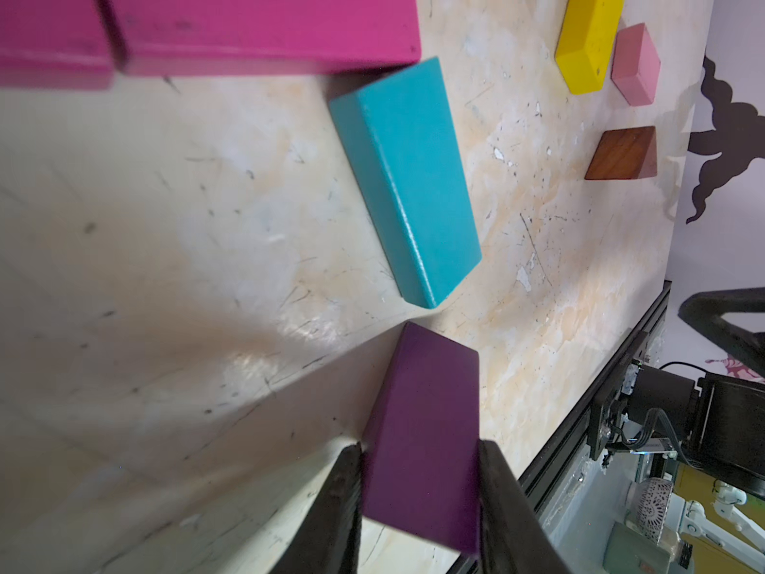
I'm curious how wide the teal block is. Answer in a sentence.
In reality, the teal block is 3.1 cm wide.
Need the closer of the magenta blocks and the teal block to the camera. Answer in a sentence.
For the magenta blocks versus the teal block, closer to the camera is the magenta blocks.
What is the maximum extent of the teal block? Answer in a sentence.
Physically, the teal block is about 5.9 cm in length.
